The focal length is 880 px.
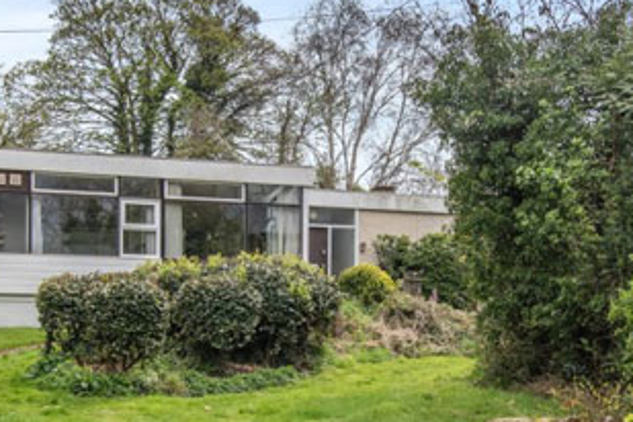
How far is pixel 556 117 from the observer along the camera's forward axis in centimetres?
1083

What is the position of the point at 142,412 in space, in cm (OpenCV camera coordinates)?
(-213, 247, 1060)

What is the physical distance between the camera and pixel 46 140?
3191 centimetres

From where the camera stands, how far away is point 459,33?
12.5m

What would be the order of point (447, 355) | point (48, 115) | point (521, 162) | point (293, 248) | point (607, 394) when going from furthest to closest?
1. point (48, 115)
2. point (293, 248)
3. point (447, 355)
4. point (521, 162)
5. point (607, 394)

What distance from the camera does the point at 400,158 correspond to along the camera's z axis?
36860 millimetres

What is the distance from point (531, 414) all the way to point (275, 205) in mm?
14496

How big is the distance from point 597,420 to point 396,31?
99.4ft

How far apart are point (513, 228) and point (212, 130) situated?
872 inches

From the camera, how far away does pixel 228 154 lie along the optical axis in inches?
1295

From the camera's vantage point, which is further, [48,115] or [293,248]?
[48,115]

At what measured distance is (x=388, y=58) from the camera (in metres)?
36.8

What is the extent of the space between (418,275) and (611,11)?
1273 cm

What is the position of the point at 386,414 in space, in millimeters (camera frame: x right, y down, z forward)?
(770, 2253, 9636)

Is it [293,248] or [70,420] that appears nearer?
[70,420]

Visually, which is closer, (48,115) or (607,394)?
(607,394)

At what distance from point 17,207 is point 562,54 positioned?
1368 cm

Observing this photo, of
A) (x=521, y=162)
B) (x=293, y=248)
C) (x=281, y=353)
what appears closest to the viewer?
(x=521, y=162)

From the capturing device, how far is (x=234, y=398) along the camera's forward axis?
11739 mm

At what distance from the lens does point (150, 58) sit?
109 ft

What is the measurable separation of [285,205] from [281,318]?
981cm

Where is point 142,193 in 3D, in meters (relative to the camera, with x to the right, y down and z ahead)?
(-4.28, -0.42, 21.71)

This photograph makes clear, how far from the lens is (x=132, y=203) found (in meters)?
21.6
